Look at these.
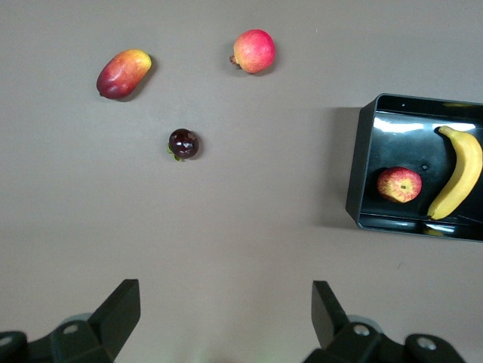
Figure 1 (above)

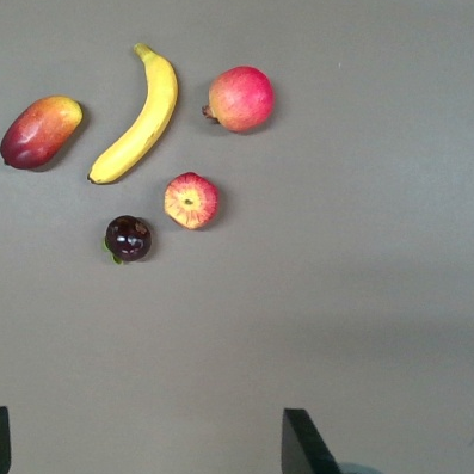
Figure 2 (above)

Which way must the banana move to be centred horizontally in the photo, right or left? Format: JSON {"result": "right"}
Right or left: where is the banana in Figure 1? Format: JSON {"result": "right"}
